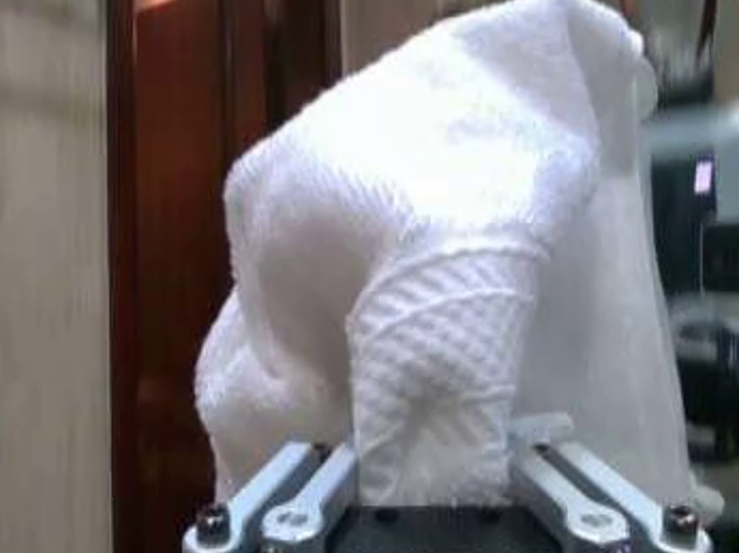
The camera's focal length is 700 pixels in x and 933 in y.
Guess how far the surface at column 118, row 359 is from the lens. 123.2 cm
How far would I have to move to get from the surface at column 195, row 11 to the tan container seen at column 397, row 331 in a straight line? This image doesn't seem to have a tan container in it.
